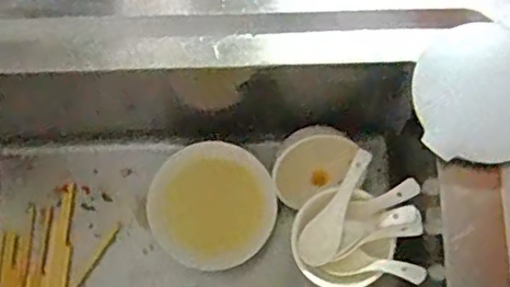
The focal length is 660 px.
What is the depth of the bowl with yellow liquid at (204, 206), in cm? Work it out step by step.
Opposite edges: (145, 206), (278, 206)
Real size ≈ 16.0 cm
Apparent size = 278 - 145 = 133 px
Distance = focal length × real size / apparent size = 660 × 16.0 / 133 = 79.4 cm
